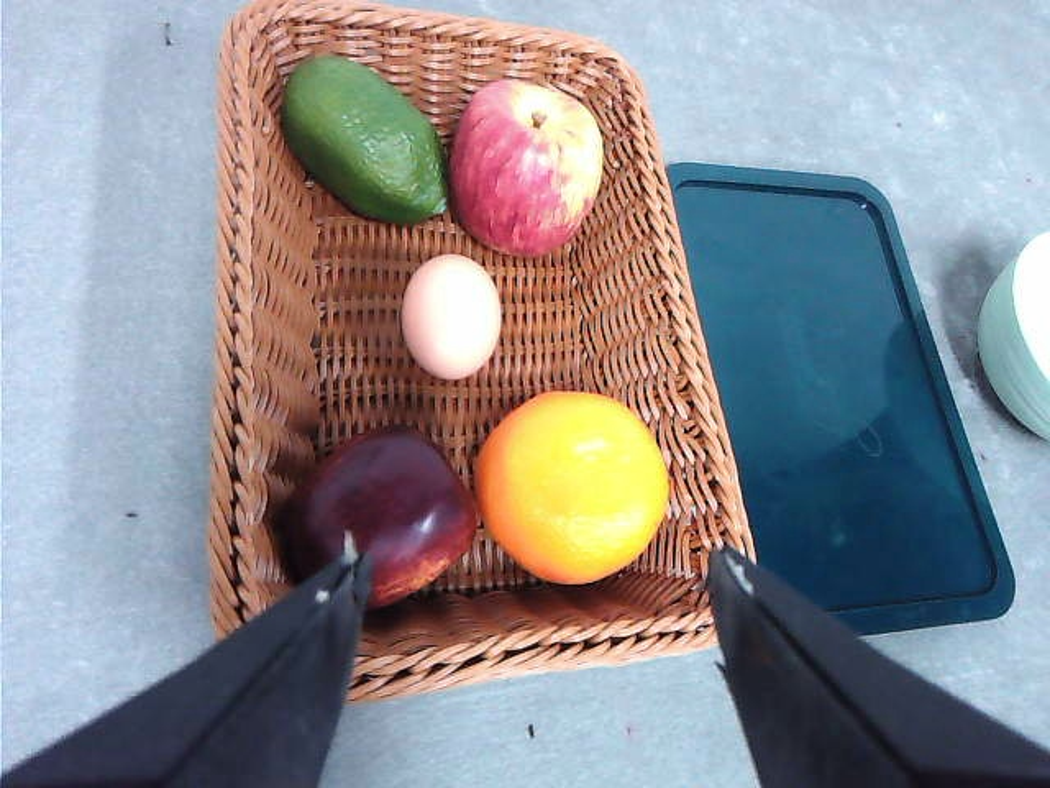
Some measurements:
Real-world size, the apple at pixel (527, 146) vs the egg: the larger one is the apple.
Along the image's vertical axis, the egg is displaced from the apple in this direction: down.
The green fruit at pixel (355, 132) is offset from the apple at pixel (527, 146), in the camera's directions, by 7 centimetres left, 1 centimetre up and 0 centimetres forward.
